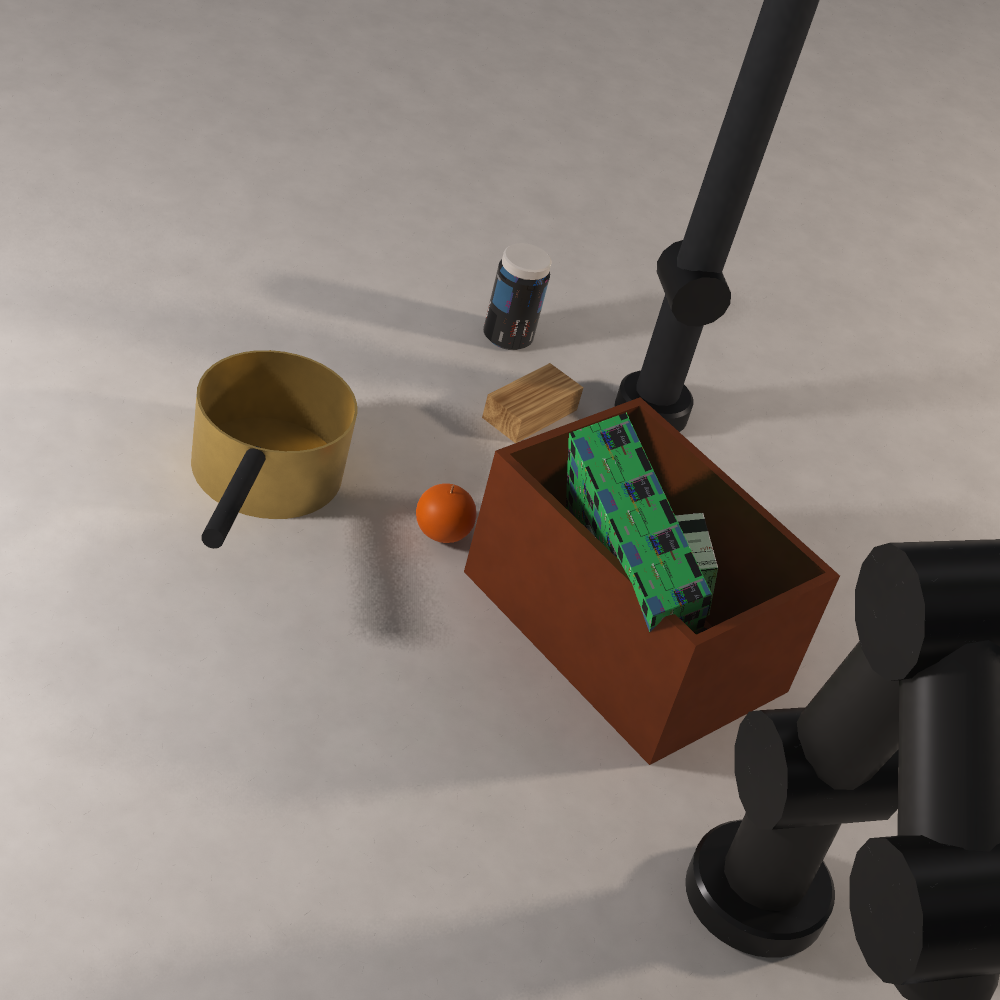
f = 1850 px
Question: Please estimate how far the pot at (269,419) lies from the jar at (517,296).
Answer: ~0.34 meters.

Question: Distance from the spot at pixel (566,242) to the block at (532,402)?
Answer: ~0.41 meters.

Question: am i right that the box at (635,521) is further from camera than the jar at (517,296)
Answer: No.

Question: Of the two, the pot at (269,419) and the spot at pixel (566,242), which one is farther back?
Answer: The spot at pixel (566,242).

